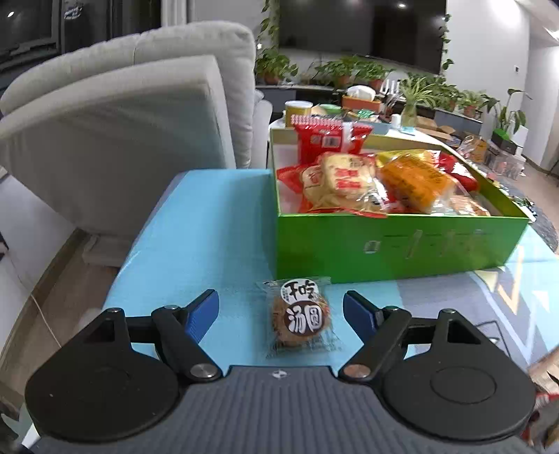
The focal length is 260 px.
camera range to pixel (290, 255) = 7 in
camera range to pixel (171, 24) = 55 in
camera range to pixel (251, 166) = 24 in
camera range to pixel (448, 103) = 75 in
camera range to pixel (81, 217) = 22 in
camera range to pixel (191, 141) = 14 in
